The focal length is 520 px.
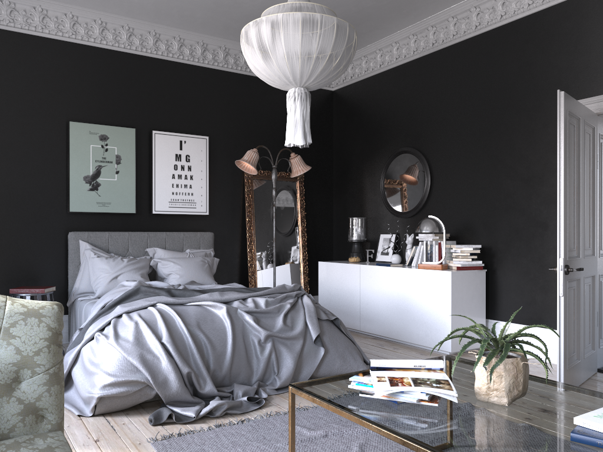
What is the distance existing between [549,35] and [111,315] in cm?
487

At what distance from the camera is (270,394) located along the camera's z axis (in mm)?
4094

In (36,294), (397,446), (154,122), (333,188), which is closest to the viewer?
(397,446)

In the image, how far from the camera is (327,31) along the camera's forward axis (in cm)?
318

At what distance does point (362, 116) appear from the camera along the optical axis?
24.9ft

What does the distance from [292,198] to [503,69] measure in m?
3.35

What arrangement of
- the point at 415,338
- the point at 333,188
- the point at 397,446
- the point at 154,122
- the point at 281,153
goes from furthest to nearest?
the point at 333,188 → the point at 281,153 → the point at 154,122 → the point at 415,338 → the point at 397,446

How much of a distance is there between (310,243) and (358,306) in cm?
165

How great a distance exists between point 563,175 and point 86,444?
3.82 metres

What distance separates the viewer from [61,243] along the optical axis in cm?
607

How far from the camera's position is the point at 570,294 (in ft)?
13.8

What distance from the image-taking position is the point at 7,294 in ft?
18.9

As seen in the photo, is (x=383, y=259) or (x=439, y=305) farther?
(x=383, y=259)

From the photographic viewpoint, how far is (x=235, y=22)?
256 inches

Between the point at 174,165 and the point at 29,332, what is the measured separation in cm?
472

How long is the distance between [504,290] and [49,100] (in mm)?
5522

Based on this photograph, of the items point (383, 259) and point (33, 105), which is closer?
point (33, 105)

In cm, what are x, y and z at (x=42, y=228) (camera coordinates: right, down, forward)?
(-296, -10, 595)

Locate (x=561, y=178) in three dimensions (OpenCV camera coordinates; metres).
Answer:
(2.00, -0.45, 4.02)

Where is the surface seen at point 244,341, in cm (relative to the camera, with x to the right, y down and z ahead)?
(-46, 85, 426)

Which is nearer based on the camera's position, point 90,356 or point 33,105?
point 90,356

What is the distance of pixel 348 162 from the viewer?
787 cm

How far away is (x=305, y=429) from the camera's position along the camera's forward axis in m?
3.34
